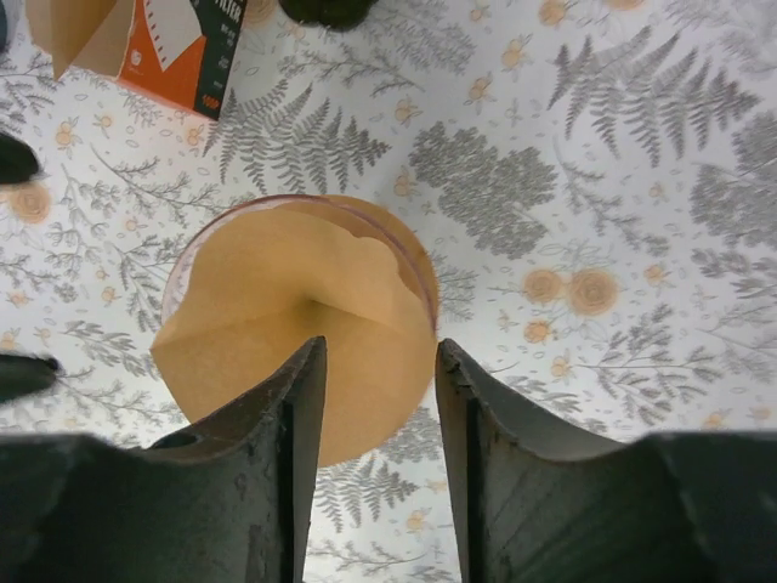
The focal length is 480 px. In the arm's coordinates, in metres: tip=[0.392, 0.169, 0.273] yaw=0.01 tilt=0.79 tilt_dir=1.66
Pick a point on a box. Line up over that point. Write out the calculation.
Box: pixel (168, 49)
Spot straight below the gripper: (389, 322)
Gap right in the picture ≈ -0.151 m
Gap up in the picture ≈ 0.161 m
Picture right, in the arm's axes = (cos(yaw), sin(yaw)) = (cos(0.01), sin(0.01)) = (1.000, 0.010)
Picture up, in the arm's axes = (-sin(yaw), cos(yaw)) = (-0.010, 1.000)
Move = gap right × picture right + gap up × picture up = -0.151 × (1.000, 0.010) + 0.161 × (-0.010, 1.000) = (-0.153, 0.159) m
Goal = tip + move = (0.392, 0.169) + (-0.153, 0.159) = (0.239, 0.328) m
Length of the move = √((-0.153)² + 0.159²) = 0.221 m
Lined up to begin with (within 0.02 m)? 0.221 ≥ 0.02, so no
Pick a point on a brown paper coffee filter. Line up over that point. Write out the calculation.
Brown paper coffee filter: pixel (282, 276)
Spot straight below the gripper: (389, 322)
Gap right in the picture ≈ -0.052 m
Gap up in the picture ≈ 0.019 m
Picture right, in the arm's axes = (cos(yaw), sin(yaw)) = (cos(0.01), sin(0.01)) = (1.000, 0.010)
Picture up, in the arm's axes = (-sin(yaw), cos(yaw)) = (-0.010, 1.000)
Move = gap right × picture right + gap up × picture up = -0.052 × (1.000, 0.010) + 0.019 × (-0.010, 1.000) = (-0.052, 0.018) m
Goal = tip + move = (0.392, 0.169) + (-0.052, 0.018) = (0.340, 0.187) m
Length of the move = √((-0.052)² + 0.018²) = 0.055 m
Lined up to begin with (within 0.02 m)? 0.055 ≥ 0.02, so no
